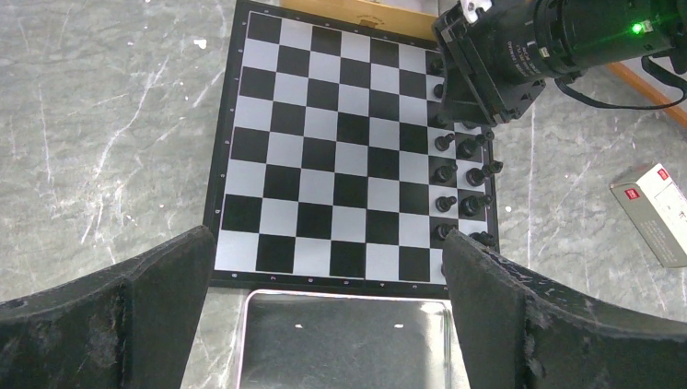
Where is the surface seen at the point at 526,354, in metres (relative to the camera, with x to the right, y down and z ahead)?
(0.038, 0.033, 0.083)

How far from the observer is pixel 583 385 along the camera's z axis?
0.06 metres

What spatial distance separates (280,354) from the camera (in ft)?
1.09

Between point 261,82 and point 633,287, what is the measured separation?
466 mm

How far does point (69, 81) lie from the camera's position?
0.35 meters

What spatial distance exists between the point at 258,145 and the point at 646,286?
1.523 ft

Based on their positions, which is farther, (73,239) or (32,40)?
(32,40)

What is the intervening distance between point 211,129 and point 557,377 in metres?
0.35

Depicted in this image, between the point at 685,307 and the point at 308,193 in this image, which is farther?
the point at 685,307

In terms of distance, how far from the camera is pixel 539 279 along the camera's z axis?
0.10 m

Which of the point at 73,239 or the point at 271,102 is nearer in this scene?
the point at 73,239

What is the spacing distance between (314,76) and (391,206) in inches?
5.91

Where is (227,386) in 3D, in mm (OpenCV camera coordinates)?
(-93, 154, 318)

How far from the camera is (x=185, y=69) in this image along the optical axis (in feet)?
1.24

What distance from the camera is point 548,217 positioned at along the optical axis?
1.459 feet

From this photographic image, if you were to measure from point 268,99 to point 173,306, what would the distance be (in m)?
0.29

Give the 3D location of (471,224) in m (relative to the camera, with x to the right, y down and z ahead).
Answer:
(0.128, 0.030, 0.397)

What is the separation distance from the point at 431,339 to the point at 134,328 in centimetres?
32.3

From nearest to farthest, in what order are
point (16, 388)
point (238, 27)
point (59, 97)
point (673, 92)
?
point (16, 388)
point (59, 97)
point (238, 27)
point (673, 92)

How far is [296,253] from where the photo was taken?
0.34 m

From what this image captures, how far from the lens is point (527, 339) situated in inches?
3.23

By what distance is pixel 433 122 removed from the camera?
417 millimetres

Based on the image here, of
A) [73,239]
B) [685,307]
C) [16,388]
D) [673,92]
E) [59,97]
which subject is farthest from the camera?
[673,92]
